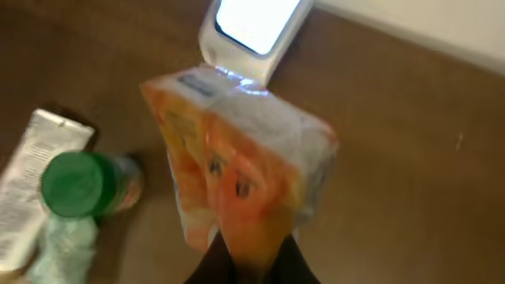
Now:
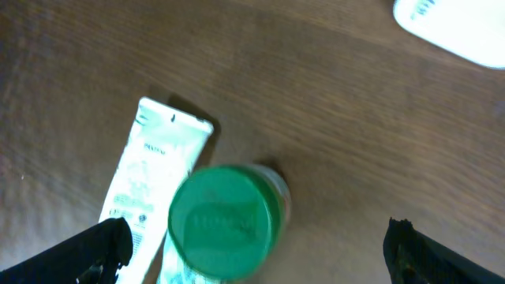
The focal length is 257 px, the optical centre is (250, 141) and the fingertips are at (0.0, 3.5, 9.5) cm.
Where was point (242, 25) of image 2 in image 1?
[116, 63]
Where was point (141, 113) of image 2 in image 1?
[35, 120]
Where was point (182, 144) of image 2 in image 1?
[68, 141]
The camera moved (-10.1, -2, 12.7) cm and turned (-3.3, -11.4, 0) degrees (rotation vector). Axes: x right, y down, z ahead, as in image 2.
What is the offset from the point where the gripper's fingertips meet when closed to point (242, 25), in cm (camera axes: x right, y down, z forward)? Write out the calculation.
Same point in image 1: (116, 63)
Lens distortion: small
Without the rotation = (116, 63) rotated by (3.3, 11.4, 0) degrees = (174, 53)
Shift in x = 174 − 242 = -68 px
Pixels from centre = 174 − 250 = -76 px
Depth = (focal length × move right − pixels from centre × move ahead) / shift = (257 × (-10.1) − (-76) × 12.7) / (-68) = (-2595.7 − (-965.2)) / (-68) = -1630.5 / (-68) = 24.0 cm
Right of the camera = (x − centre x) × depth / focal length = (242 − 250) × 24.0 / 257 = -0.7 cm
Down from the camera = (y − centre y) × depth / focal length = (25 − 141) × 24.0 / 257 = -10.8 cm
From the fingertips = (right, down, depth) − fingertips = (-0.7, -10.8, 24.0) − (0.0, 3.5, 9.5) = (-0.7, -14.3, 14.5) cm
Would closing now pinch that exact spot? no
